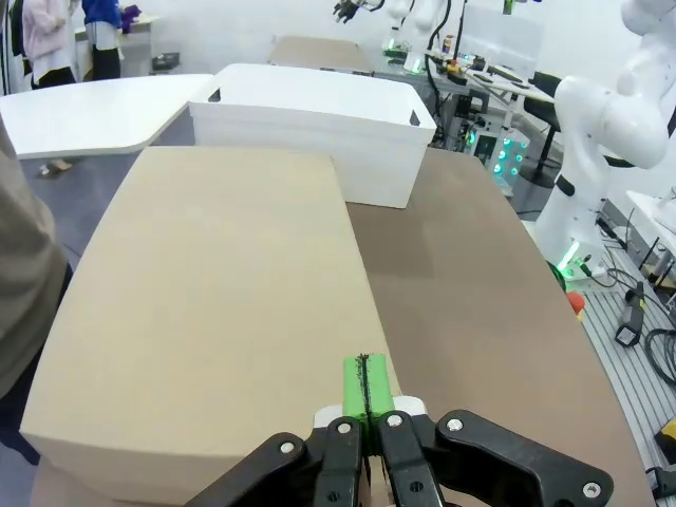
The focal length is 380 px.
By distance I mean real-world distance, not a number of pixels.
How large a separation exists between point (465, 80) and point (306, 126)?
6.605 ft

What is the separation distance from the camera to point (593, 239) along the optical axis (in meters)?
0.679

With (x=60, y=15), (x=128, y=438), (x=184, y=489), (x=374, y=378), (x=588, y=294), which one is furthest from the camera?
(x=60, y=15)

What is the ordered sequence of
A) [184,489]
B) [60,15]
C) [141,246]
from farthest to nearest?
[60,15], [141,246], [184,489]

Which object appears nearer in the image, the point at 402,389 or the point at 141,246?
the point at 141,246

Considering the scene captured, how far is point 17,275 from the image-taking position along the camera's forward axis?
0.331 m

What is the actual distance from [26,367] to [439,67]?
2488mm

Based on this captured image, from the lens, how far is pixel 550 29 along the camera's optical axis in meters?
2.570

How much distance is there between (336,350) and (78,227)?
1.998 metres

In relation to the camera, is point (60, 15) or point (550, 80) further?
point (550, 80)

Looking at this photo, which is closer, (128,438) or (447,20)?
(128,438)

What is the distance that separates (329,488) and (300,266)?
0.689ft

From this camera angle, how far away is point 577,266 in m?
0.692

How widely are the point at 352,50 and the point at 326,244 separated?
117.15 inches

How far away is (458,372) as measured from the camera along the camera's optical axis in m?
0.371

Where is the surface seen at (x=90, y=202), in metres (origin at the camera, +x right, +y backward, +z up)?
(-1.431, -1.859, 0.333)

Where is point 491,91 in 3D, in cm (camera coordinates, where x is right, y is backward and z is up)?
(94.5, -211.8, 105.7)

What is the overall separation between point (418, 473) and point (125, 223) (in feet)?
0.977

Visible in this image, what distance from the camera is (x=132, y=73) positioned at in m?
2.876

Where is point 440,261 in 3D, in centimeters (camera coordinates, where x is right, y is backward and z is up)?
(13.5, -50.5, -0.1)

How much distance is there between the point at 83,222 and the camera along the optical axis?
171.5 centimetres

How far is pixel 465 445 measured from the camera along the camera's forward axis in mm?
91

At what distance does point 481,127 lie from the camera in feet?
7.544
